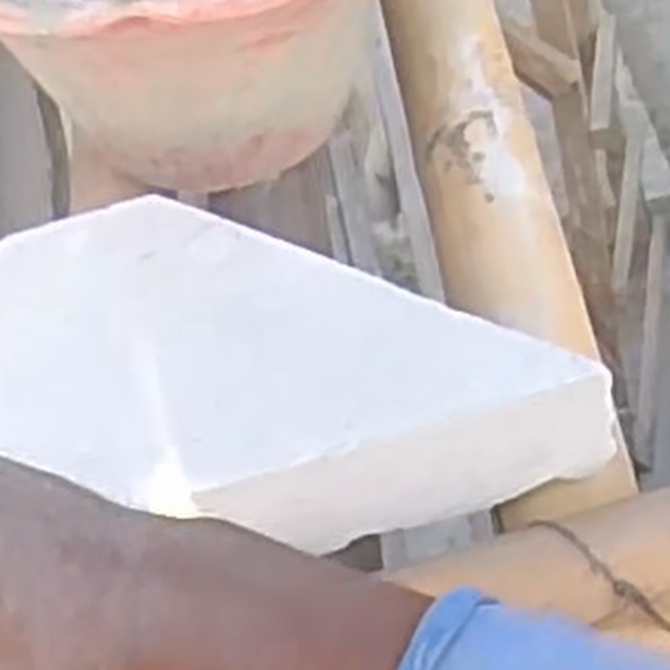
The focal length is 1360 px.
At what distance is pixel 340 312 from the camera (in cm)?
69.1

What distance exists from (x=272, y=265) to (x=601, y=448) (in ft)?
0.64

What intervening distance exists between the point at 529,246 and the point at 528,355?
0.20 meters

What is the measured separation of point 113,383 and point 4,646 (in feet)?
1.29

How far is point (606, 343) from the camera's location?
2.60 meters

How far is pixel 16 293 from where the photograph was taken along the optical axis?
2.421 ft

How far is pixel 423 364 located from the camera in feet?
2.17

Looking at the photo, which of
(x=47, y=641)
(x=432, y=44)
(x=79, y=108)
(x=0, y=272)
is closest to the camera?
(x=47, y=641)

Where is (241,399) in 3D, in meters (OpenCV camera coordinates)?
(-0.046, 0.032, 0.673)

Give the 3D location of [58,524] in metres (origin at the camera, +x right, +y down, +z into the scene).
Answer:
(-0.065, 0.044, 0.324)

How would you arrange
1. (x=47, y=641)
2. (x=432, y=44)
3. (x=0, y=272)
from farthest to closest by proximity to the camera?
(x=432, y=44)
(x=0, y=272)
(x=47, y=641)

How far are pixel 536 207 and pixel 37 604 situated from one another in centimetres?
59.7

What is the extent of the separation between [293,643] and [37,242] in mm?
489

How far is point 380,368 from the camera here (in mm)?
667

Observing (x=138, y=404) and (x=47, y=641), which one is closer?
(x=47, y=641)

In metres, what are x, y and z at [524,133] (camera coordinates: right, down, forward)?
(0.126, -0.134, 0.898)

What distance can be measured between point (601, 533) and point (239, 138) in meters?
0.34

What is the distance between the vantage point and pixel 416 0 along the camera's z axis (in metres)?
0.97

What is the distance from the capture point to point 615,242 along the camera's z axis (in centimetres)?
258.6

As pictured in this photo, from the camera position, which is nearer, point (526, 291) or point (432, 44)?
point (526, 291)

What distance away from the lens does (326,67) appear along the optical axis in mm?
827

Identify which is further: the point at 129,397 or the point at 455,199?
the point at 455,199

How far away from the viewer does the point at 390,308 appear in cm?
68.8
